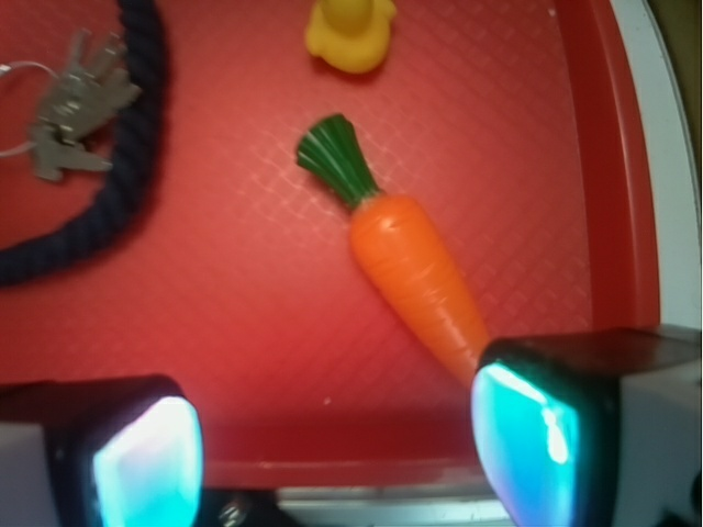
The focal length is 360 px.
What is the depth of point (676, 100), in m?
0.141
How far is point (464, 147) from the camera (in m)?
0.145
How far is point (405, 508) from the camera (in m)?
0.147
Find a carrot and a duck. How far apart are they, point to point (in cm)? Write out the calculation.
Carrot: at (412, 275), depth ≈ 13.4 cm
Duck: at (352, 32), depth ≈ 13.1 cm
Difference in the image plane ≈ 9.3 cm
Depth difference = 13.4 - 13.1 = 0.3 cm
Distance = √(difference in the image plane² + depth difference²) = √(9.3² + 0.3²) = 9.3 cm
